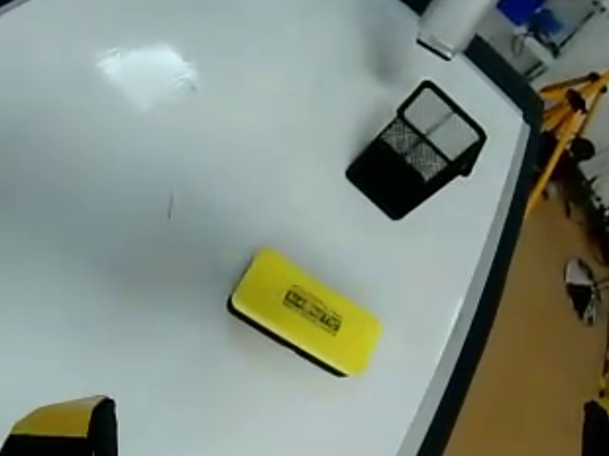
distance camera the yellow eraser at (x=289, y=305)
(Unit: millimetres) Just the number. 279
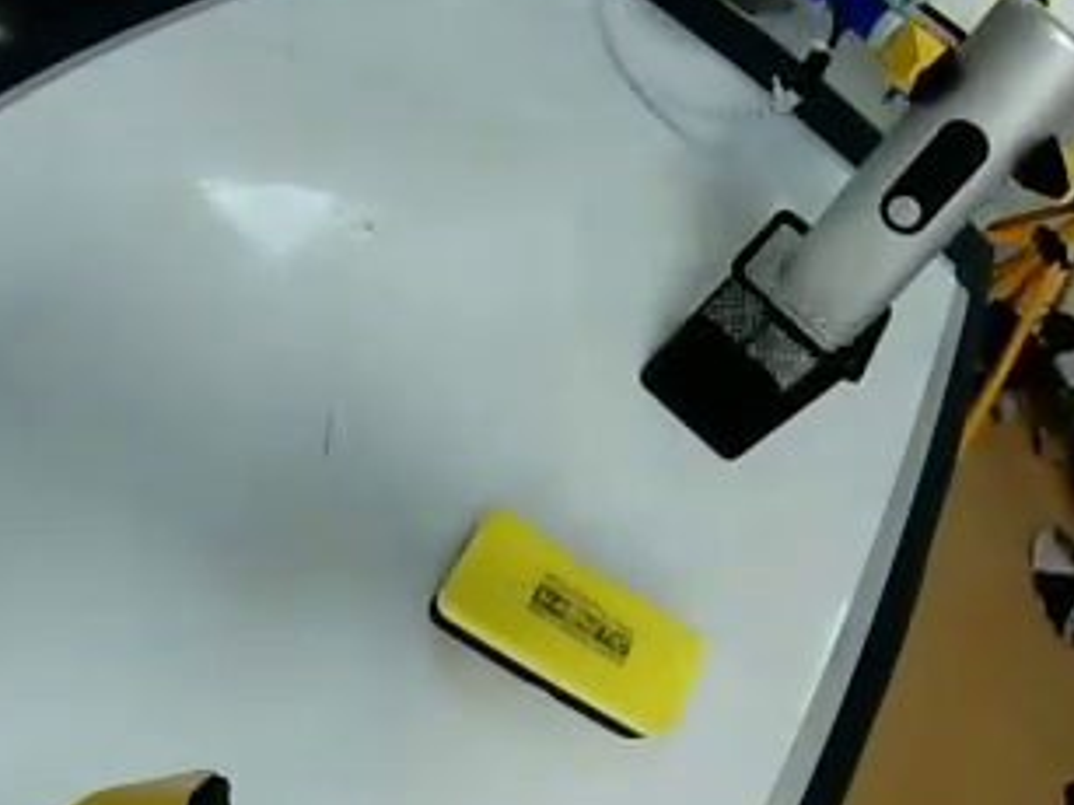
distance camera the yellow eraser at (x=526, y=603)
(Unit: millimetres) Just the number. 278
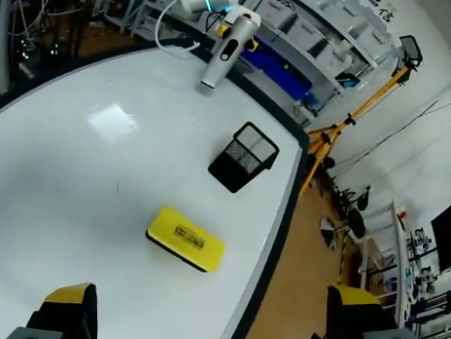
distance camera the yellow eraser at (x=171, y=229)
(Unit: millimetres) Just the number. 267
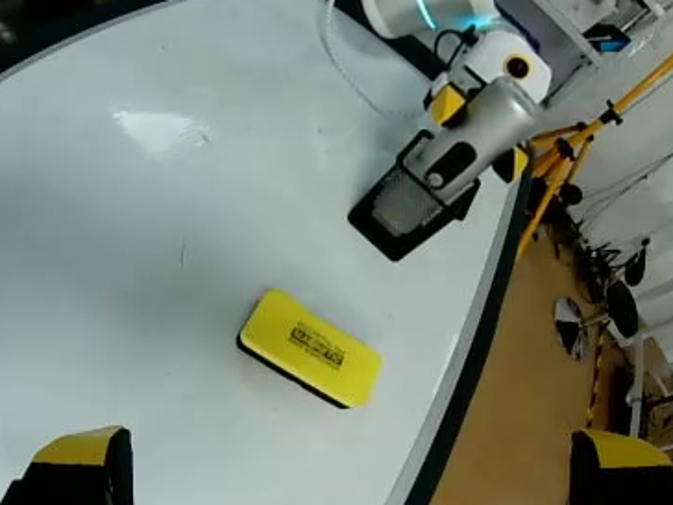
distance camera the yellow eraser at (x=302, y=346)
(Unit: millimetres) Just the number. 279
